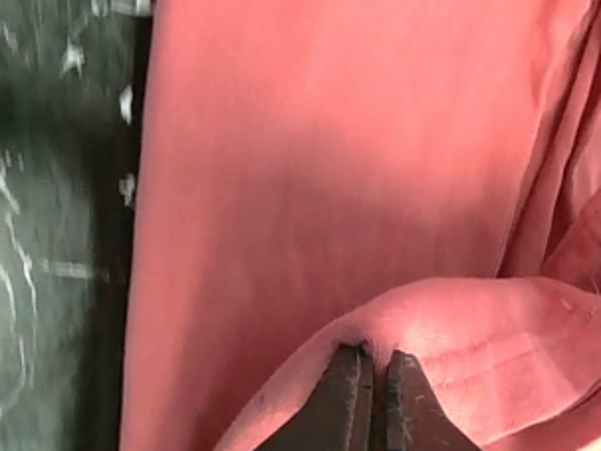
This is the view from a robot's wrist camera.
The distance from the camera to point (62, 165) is 17.7 cm.
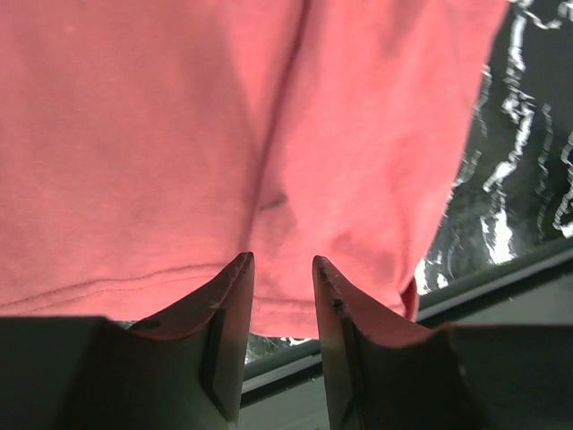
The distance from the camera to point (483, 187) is 21.6 cm.
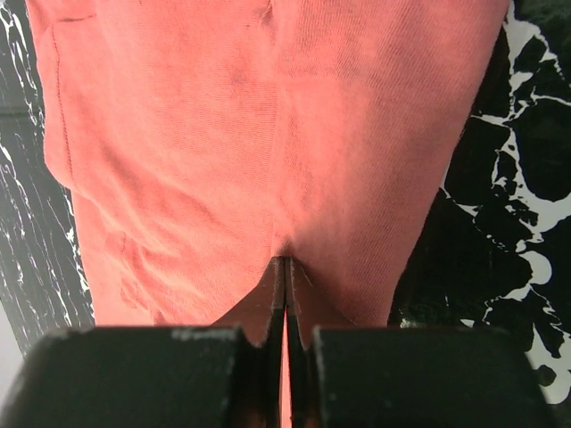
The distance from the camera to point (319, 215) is 12.5 cm.
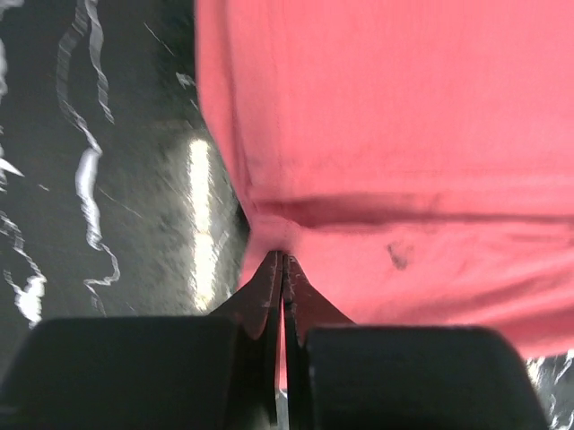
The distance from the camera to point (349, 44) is 14.8 cm.
